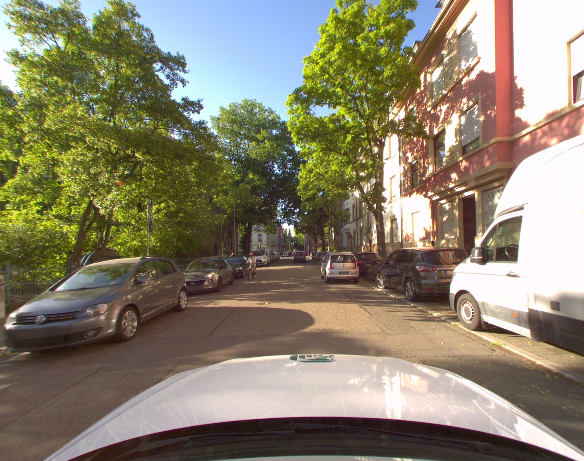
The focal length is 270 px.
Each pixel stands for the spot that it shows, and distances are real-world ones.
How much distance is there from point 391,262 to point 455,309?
14.5 ft

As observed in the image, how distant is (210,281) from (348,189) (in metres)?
8.69

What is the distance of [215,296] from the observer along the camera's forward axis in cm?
1016

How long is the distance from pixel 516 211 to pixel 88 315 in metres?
6.97

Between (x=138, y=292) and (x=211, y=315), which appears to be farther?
(x=211, y=315)

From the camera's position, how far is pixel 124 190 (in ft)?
28.6

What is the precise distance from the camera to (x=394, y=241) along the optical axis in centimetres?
2031

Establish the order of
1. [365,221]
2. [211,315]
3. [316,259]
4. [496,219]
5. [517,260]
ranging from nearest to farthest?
1. [517,260]
2. [496,219]
3. [211,315]
4. [365,221]
5. [316,259]

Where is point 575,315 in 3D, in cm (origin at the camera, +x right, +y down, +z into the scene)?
(330, 98, 292)

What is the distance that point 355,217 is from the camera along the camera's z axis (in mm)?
33383

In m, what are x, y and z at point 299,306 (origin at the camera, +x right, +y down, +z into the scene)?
(0.21, 2.11, 7.56)

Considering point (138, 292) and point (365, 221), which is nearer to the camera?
point (138, 292)

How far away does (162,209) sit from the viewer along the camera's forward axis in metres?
16.5

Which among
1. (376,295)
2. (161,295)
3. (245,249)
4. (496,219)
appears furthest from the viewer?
(245,249)

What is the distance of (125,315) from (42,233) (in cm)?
937

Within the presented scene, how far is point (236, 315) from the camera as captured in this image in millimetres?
6844

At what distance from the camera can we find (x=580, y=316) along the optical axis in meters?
2.87

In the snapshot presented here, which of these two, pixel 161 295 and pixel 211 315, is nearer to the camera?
pixel 161 295

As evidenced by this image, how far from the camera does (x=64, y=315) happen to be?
15.0 ft

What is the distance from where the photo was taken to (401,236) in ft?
59.4

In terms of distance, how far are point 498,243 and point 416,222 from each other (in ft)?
42.3

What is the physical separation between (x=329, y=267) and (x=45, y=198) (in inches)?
508

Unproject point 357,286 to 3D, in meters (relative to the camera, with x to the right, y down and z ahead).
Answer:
(2.94, 2.45, 11.84)
